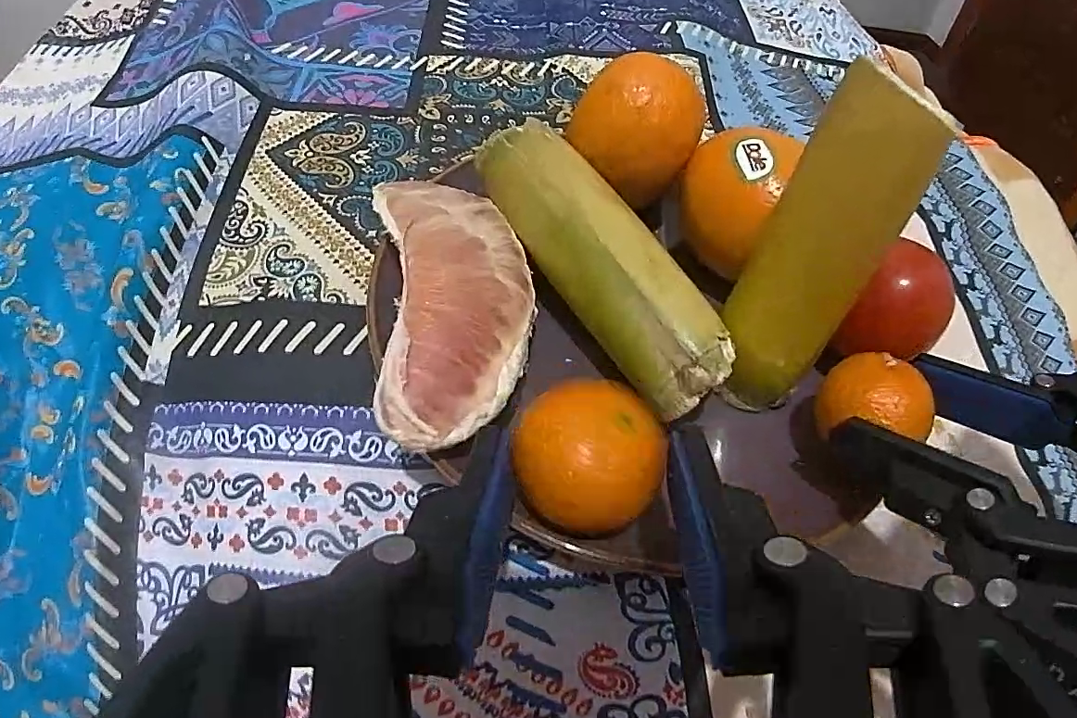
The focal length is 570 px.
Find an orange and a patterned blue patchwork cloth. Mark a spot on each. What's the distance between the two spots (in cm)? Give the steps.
Orange: at (589, 457), depth ≈ 11.4 cm
Patterned blue patchwork cloth: at (131, 256), depth ≈ 15.6 cm
Difference in the image plane ≈ 17.4 cm
Depth difference = 15.6 − 11.4 = 4.2 cm
Total distance = √(difference in the image plane² + depth difference²) = √(17.4² + 4.2²) = 17.9 cm
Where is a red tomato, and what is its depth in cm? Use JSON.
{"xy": [900, 297], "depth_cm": 16.5}
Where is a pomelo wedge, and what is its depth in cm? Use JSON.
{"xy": [450, 316], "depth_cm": 14.8}
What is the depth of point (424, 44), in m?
0.293
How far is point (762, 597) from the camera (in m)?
0.070
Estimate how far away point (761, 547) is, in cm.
7.7
